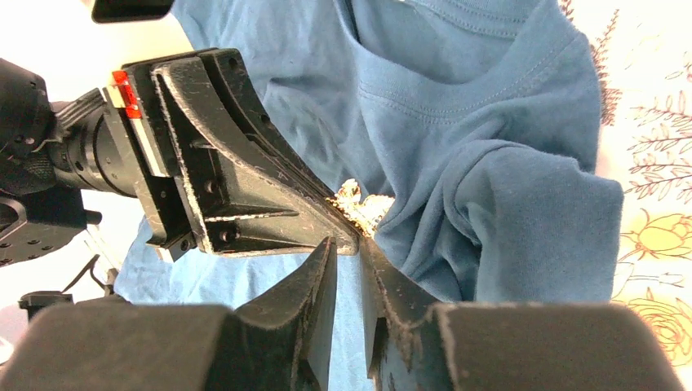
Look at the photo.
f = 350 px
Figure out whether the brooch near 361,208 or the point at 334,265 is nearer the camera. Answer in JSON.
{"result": "point at 334,265"}
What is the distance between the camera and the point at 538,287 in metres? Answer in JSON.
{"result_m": 0.123}
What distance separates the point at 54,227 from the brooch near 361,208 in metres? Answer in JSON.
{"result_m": 0.195}
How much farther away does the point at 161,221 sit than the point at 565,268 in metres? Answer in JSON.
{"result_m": 0.056}
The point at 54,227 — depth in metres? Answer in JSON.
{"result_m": 0.217}
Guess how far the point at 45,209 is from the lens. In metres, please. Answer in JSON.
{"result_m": 0.212}
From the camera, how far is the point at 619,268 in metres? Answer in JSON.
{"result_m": 0.148}
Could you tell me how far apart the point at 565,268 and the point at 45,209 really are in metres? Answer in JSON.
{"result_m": 0.275}
